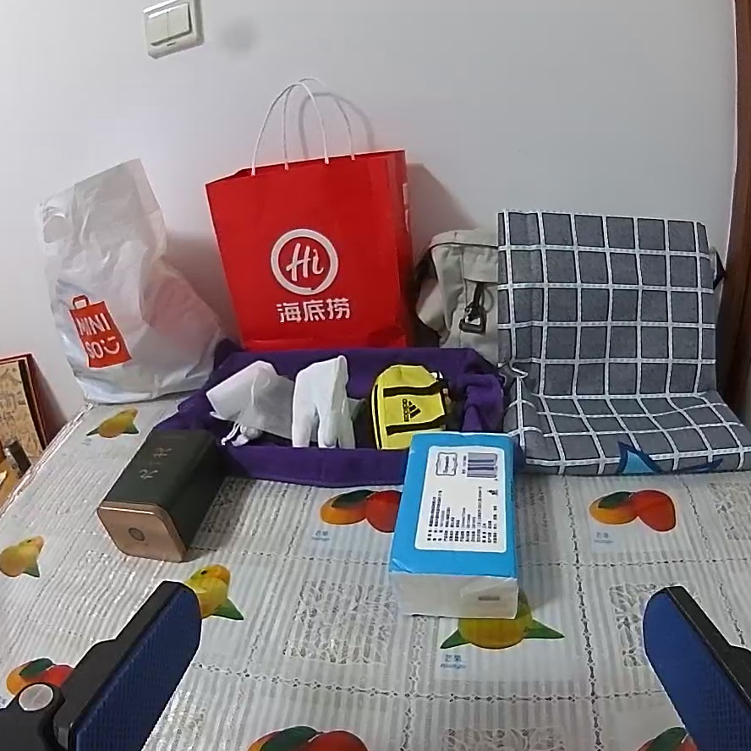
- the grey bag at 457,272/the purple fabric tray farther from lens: the grey bag
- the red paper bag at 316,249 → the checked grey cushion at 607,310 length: 0.347m
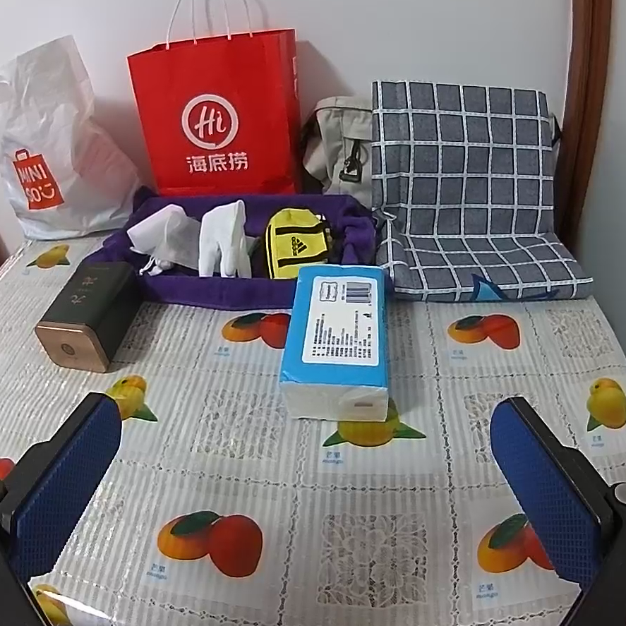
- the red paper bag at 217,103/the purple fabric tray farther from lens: the red paper bag
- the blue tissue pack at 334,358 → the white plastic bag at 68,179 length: 0.479m
